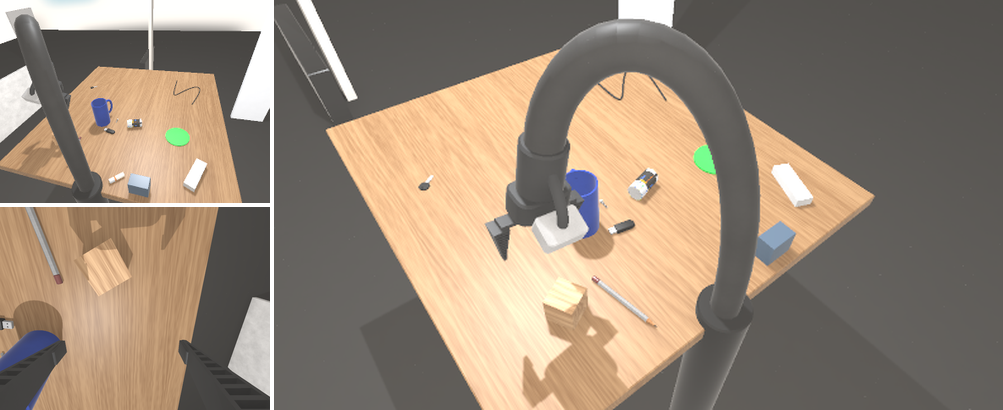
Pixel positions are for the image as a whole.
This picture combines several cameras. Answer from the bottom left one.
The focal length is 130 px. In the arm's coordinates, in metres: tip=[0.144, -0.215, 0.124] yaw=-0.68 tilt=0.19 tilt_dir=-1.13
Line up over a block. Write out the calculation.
Block: pixel (103, 267)
Spot straight below the gripper: (115, 295)
Gap right in the picture ≈ -0.013 m
Gap up in the picture ≈ 0.051 m
Picture right, in the arm's axes = (cos(yaw), sin(yaw)) = (cos(-0.68), sin(-0.68)) = (0.778, -0.629)
Picture up, in the arm's axes = (-sin(yaw), cos(yaw)) = (0.629, 0.778)
Move = gap right × picture right + gap up × picture up = -0.013 × (0.778, -0.629) + 0.051 × (0.629, 0.778) = (0.022, 0.048) m
New position = tip + move = (0.144, -0.215) + (0.022, 0.048) = (0.166, -0.167) m
Distance to move = √(0.022² + 0.048²) = 0.053 m
Lined up before moving (within 0.02 m)? 0.053 ≥ 0.02, so no
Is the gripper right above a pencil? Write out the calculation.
Pencil: pixel (44, 244)
Spot straight below the gripper: (115, 295)
Gap right in the picture ≈ -0.088 m
Gap up in the picture ≈ 0.078 m
Picture right, in the arm's axes = (cos(yaw), sin(yaw)) = (cos(-0.68), sin(-0.68)) = (0.778, -0.629)
Picture up, in the arm's axes = (-sin(yaw), cos(yaw)) = (0.629, 0.778)
Move = gap right × picture right + gap up × picture up = -0.088 × (0.778, -0.629) + 0.078 × (0.629, 0.778) = (-0.019, 0.116) m
New position = tip + move = (0.144, -0.215) + (-0.019, 0.116) = (0.125, -0.099) m
Distance to move = √((-0.019)² + 0.116²) = 0.118 m
Lined up (within 0.02 m)? 0.118 ≥ 0.02, so no
